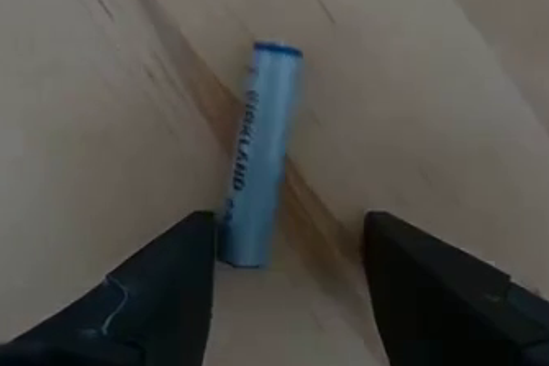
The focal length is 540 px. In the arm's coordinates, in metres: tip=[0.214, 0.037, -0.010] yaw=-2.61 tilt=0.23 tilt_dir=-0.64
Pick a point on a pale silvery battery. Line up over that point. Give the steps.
Pale silvery battery: at (258, 153)
Going straight down, the gripper lands at: (289, 229)
Error right in the picture ≈ -0.006 m
Error up in the picture ≈ 0.017 m
Picture right, in the arm's axes = (cos(yaw), sin(yaw)) = (cos(-2.61), sin(-2.61)) = (-0.862, -0.507)
Picture up, in the arm's axes = (-sin(yaw), cos(yaw)) = (0.507, -0.862)
Move = error right · picture right + error up · picture up = -0.006 · (-0.862, -0.507) + 0.017 · (0.507, -0.862) = (0.014, -0.012) m
New position = tip + move = (0.214, 0.037) + (0.014, -0.012) = (0.228, 0.025) m
Length of the move = √(0.014² + (-0.012)²) = 0.018 m
Lined up before moving (within 0.02 m)? 0.018 < 0.02, so yes
